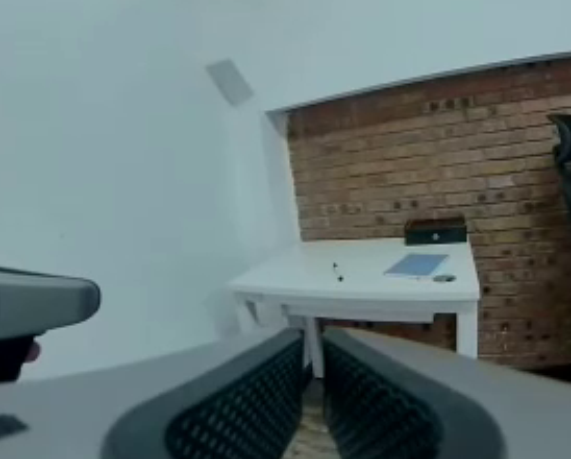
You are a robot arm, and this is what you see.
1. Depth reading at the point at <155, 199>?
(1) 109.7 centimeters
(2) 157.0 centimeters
1
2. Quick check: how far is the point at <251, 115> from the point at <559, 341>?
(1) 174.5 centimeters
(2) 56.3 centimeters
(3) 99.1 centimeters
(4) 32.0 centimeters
1
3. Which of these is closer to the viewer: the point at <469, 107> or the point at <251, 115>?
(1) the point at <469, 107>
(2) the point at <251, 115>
1
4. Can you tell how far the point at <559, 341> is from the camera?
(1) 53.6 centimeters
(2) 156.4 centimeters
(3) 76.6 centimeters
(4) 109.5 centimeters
4
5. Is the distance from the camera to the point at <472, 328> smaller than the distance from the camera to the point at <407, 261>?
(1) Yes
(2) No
1
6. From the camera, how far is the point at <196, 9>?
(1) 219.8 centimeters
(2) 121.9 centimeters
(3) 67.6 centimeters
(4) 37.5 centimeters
2
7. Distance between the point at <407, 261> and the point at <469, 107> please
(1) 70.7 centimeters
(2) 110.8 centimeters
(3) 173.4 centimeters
1
